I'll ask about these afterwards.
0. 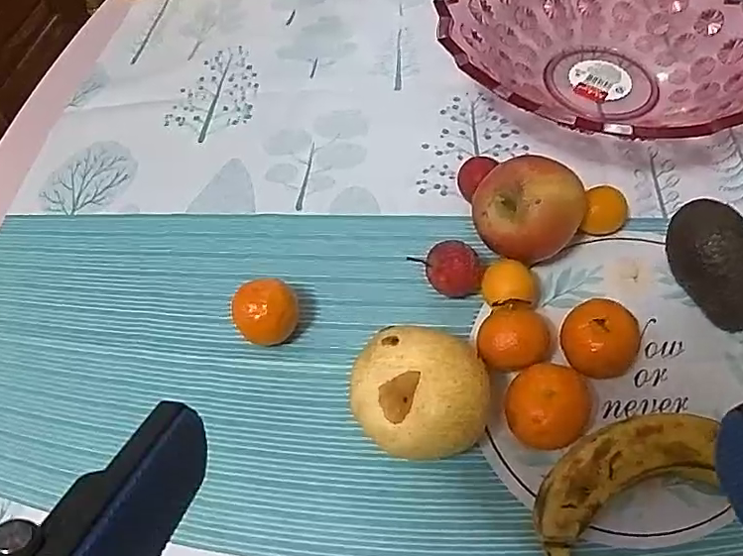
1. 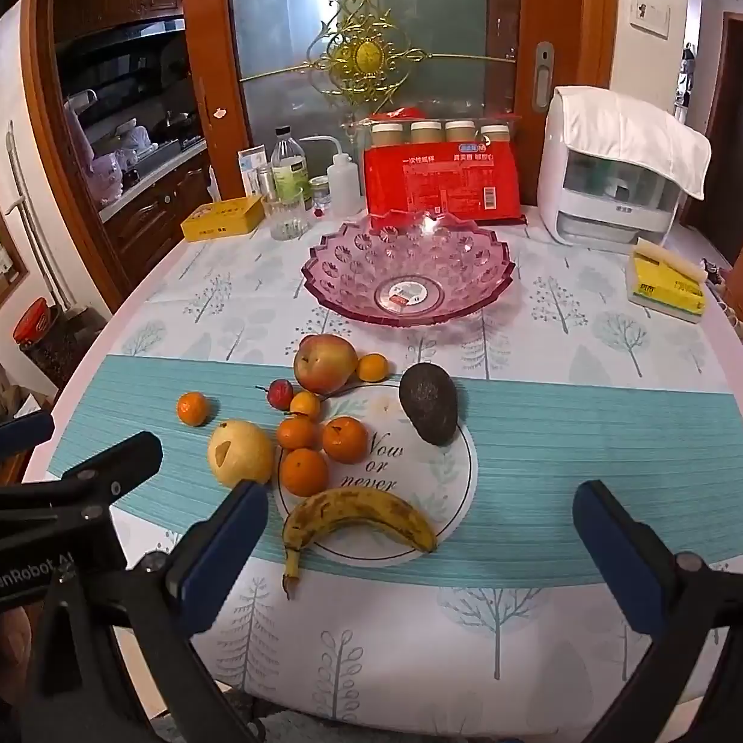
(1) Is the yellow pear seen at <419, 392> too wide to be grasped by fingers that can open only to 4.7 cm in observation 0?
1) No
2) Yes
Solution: 2
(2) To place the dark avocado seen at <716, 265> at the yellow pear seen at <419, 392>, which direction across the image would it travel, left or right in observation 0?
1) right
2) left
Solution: 2
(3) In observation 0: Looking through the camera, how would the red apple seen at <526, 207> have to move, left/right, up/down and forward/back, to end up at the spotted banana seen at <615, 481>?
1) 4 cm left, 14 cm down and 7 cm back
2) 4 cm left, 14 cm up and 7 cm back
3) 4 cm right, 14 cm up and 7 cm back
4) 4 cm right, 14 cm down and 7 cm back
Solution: 4
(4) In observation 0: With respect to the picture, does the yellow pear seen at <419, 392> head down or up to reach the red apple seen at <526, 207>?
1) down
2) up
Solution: 2
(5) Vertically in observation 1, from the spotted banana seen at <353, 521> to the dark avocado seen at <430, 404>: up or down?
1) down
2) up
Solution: 2
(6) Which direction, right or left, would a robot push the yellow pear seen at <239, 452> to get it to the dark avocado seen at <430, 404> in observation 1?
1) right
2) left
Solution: 1
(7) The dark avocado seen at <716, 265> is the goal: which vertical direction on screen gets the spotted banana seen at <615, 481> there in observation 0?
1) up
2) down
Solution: 1
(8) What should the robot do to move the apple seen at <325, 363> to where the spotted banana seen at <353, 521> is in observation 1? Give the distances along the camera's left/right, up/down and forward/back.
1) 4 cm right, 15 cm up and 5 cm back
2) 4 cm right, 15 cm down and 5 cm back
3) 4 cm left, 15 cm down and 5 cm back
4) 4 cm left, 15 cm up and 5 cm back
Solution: 2
